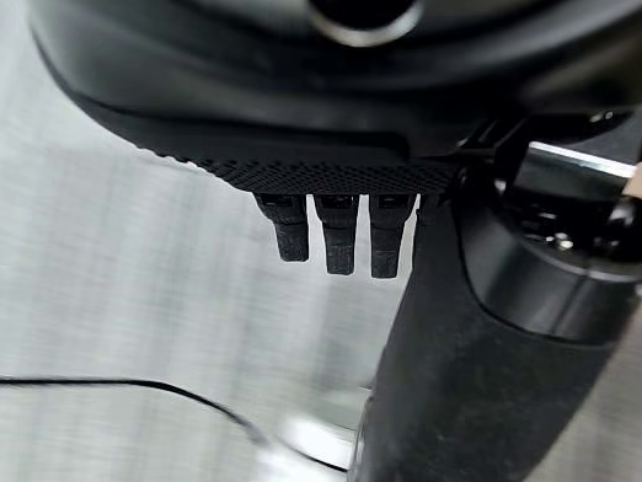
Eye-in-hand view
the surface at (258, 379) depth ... 20.9 in.
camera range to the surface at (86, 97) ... 2.4 in.
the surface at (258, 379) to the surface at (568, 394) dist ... 20.4 in.
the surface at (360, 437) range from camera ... 4.3 in.
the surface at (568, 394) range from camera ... 2.3 in.
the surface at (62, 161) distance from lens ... 26.1 in.
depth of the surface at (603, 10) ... 1.6 in.
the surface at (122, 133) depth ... 2.6 in.
